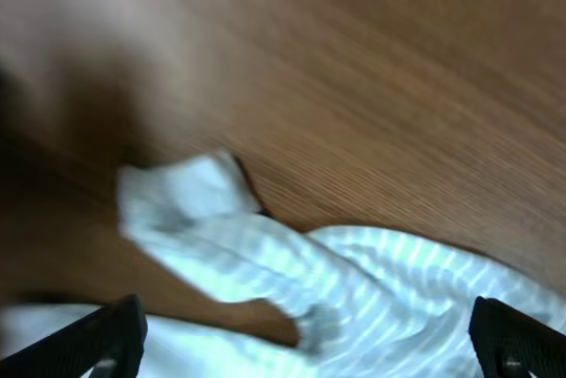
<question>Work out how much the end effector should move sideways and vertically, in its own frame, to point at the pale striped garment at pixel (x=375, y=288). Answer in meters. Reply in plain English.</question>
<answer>To line the gripper up with the pale striped garment at pixel (x=375, y=288) in its own frame, it should move 0.03 meters right and 0.06 meters down.</answer>
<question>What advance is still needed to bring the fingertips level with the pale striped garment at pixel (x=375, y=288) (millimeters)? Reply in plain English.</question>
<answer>The fingertips would draw level with the pale striped garment at pixel (x=375, y=288) after a forward move of 77 millimeters.</answer>
